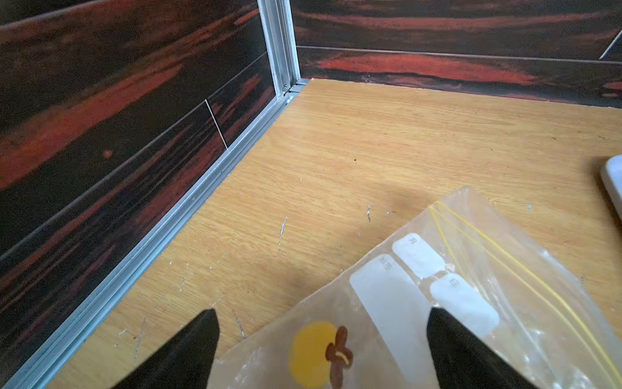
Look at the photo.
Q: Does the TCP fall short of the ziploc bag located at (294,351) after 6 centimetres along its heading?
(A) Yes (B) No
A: B
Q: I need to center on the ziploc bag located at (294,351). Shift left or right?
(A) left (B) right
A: A
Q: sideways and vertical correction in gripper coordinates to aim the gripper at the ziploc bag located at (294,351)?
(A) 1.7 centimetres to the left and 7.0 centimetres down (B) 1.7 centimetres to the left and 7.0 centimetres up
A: A
